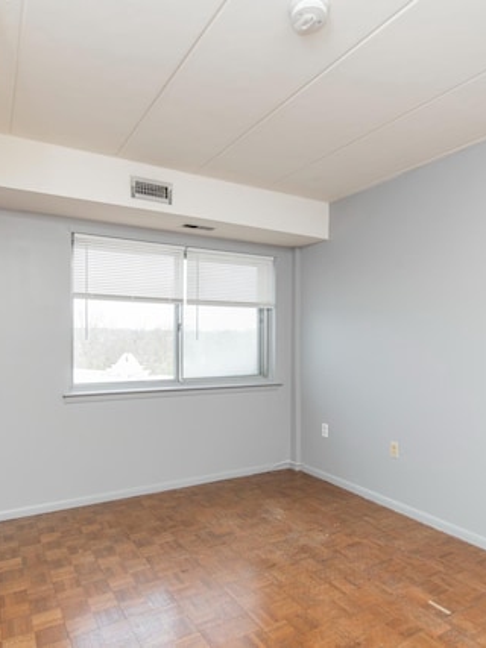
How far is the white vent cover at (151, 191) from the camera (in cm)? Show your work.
Edge pixels: (130, 187), (172, 194)
Real span ~ 29.8 cm
Span in pixels = sqrt((172 - 130)**2 + (194 - 187)**2) = 43 px
Focal length ~ 450 px
Distance = focal length * real span / span in pixels = 450 * 29.8 / 43 = 311.9 cm
